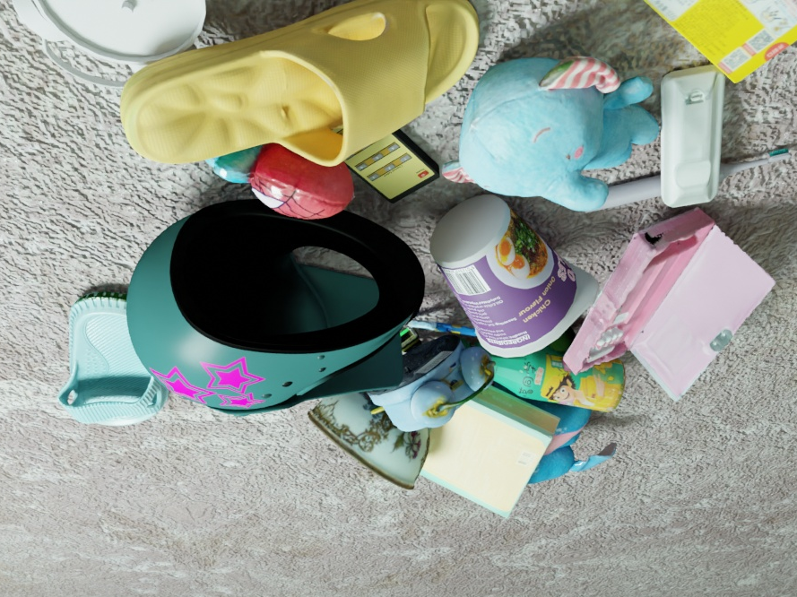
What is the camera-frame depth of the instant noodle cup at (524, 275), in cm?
77.9
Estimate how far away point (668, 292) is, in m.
0.805
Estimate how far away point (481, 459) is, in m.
1.018
